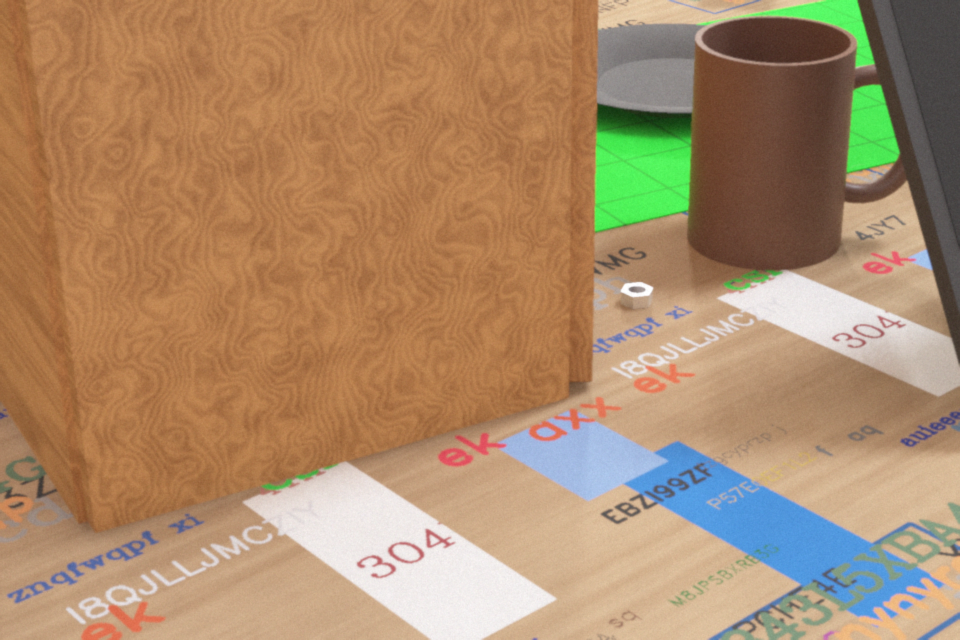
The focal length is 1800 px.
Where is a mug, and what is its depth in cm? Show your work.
Pixel: (775, 141)
Opposite edges: (794, 268), (804, 18)
Apparent size = sqrt((804 - 794)^2 + (268 - 18)^2) = 250 px
Real size: about 12.2 cm
Distance = focal length * real size / apparent size = 1800 * 12.2 / 250 = 87.8 cm
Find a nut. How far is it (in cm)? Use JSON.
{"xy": [636, 296], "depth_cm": 81.3}
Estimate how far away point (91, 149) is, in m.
0.60
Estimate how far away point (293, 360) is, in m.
0.67
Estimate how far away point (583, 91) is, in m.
0.69
